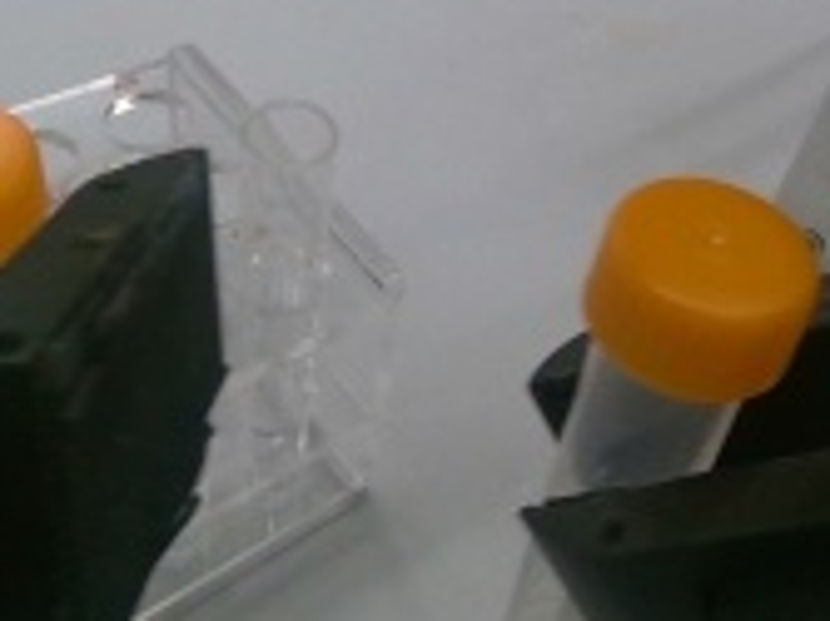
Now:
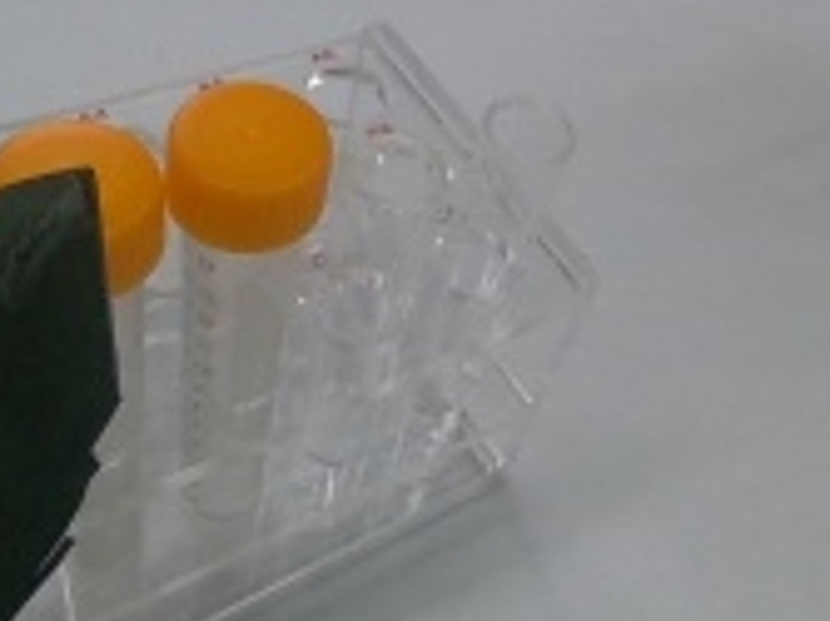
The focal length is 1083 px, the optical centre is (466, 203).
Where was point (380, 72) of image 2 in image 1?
[186, 92]
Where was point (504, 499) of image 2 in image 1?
[365, 515]
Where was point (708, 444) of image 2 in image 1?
hidden
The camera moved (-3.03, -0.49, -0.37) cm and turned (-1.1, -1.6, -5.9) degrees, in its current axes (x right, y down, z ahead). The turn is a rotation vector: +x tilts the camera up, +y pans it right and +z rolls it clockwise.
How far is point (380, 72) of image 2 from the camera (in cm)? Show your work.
Same point in image 1: (186, 92)
Lens distortion: small
Corrected for the turn = (186, 92) rotated by (1.1, 1.6, 5.9) degrees = (231, 45)
Shift in x = 231 - 380 = -149 px
Pixels from centre = 231 - 466 = -235 px
Depth = (focal length * move right - pixels from centre * move ahead) / shift = (1083 * (-3.03) - (-235) * (-0.37)) / (-149) = (-3281.49 - 86.95) / (-149) = -3368.44 / (-149) = 22.6 cm
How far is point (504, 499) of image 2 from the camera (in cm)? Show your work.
Same point in image 1: (365, 515)
Lens distortion: small
Corrected for the turn = (365, 515) rotated by (1.1, 1.6, 5.9) degrees = (366, 481)
Shift in x = 366 - 504 = -138 px
Pixels from centre = 366 - 466 = -100 px
Depth = (focal length * move right - pixels from centre * move ahead) / shift = (1083 * (-3.03) - (-100) * (-0.37)) / (-138) = (-3281.49 - 37) / (-138) = -3318.49 / (-138) = 24.0 cm
